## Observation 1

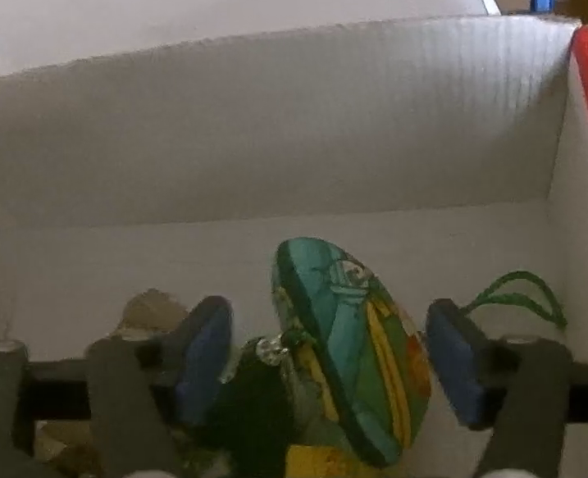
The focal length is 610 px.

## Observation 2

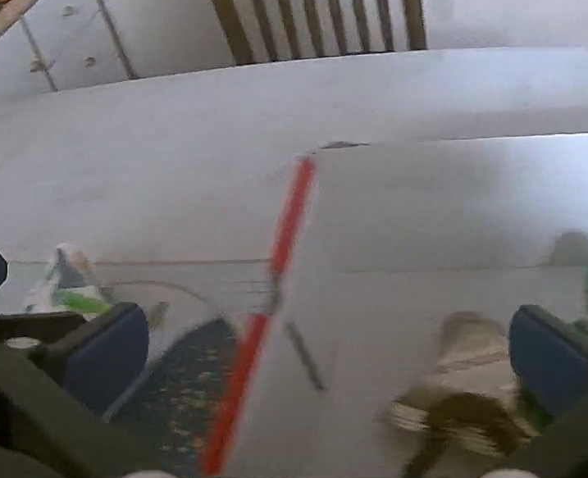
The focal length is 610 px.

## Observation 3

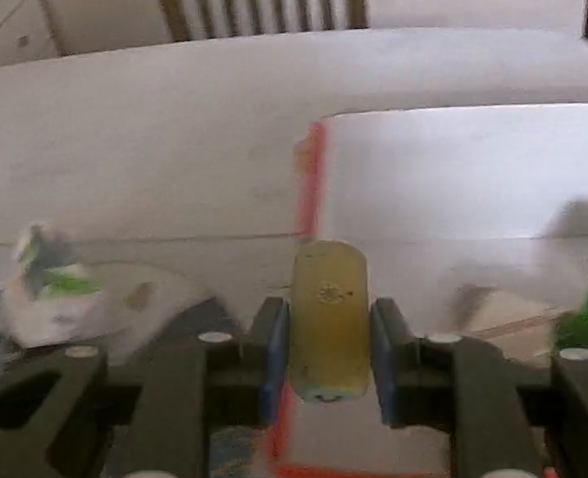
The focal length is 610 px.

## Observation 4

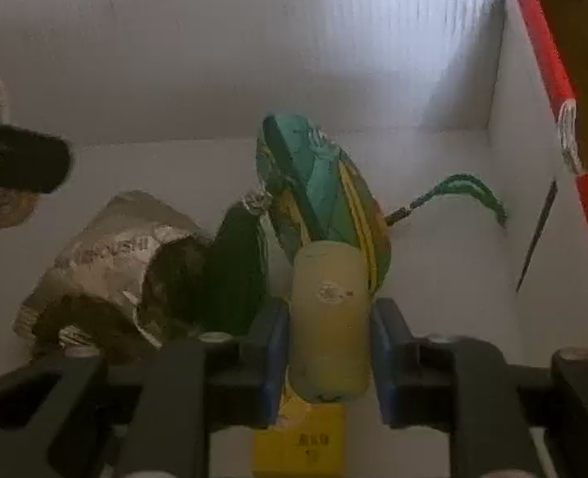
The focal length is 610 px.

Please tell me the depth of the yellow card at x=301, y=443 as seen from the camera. 19.9 cm
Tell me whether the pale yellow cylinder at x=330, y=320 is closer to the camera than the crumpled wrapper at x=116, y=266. yes
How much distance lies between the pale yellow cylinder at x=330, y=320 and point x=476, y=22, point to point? 18.1 cm
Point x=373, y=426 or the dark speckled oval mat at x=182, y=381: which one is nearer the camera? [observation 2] point x=373, y=426
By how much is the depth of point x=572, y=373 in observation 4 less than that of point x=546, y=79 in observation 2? 45.5 cm
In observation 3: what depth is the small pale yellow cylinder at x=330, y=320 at 13.8 cm
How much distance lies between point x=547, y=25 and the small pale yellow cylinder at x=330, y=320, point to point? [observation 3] 140.1 cm
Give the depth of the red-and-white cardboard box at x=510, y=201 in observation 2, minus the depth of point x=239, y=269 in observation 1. 7.6 cm
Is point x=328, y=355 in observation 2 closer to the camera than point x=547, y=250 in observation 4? no
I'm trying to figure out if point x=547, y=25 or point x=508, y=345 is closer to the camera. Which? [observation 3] point x=508, y=345
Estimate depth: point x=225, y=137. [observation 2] 60.4 cm
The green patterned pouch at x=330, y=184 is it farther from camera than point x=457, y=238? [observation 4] no
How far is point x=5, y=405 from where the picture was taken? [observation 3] 7.8 cm
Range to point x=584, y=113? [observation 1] 17.5 cm
